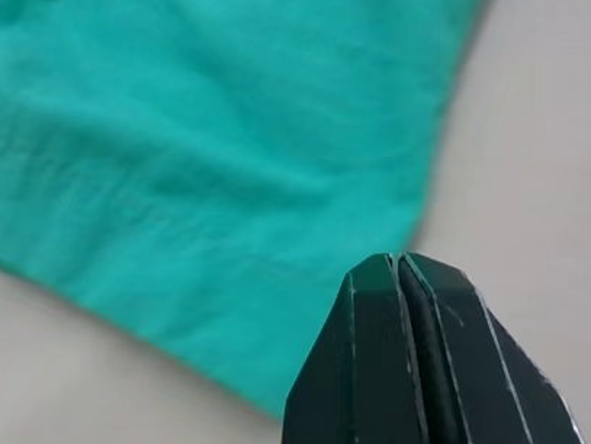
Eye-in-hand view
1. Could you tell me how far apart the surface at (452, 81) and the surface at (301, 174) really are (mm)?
43 millimeters
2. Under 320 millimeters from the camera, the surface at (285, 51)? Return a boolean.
True
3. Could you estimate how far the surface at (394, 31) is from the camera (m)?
0.14 meters
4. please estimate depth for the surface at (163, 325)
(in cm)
12 centimeters
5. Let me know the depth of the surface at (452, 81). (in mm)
136 millimeters
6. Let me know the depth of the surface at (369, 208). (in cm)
14 centimeters
